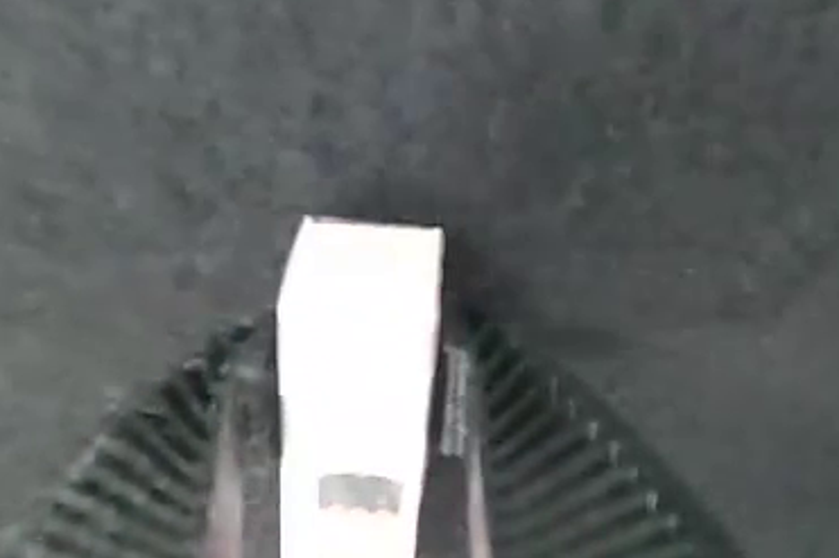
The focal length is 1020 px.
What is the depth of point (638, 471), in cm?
10.0
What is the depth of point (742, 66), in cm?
10.8
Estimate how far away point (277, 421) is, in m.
0.118
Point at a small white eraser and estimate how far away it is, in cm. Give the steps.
Position in the image: (358, 317)
Endpoints: (284, 439), (424, 451)
Size in the image = √((424 − 284)² + (451 − 439)²) = 141 px
Actual size ≈ 1.6 cm
Depth = focal length × actual size ÷ size in the image = 1020 × 1.6 ÷ 141 = 11.6 cm
